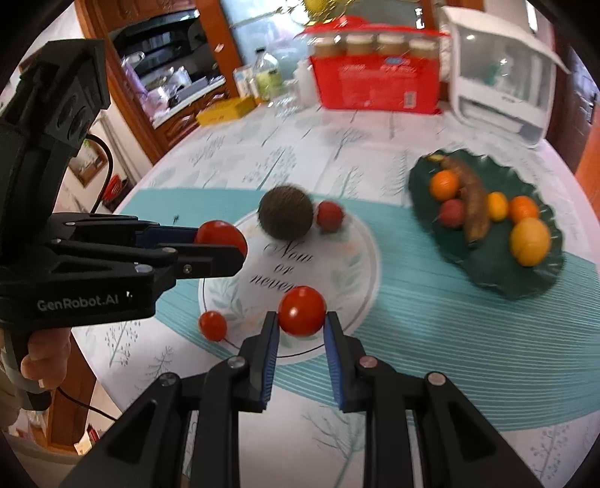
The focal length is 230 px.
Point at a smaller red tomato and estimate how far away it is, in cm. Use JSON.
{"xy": [302, 310], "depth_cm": 11.4}
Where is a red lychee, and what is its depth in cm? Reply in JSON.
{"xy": [329, 214], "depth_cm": 23.5}
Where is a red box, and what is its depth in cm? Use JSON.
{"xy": [374, 84], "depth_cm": 36.8}
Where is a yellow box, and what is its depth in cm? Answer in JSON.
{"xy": [225, 111], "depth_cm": 56.1}
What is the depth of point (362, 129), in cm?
38.3
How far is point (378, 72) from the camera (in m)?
0.34
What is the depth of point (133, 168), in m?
1.21
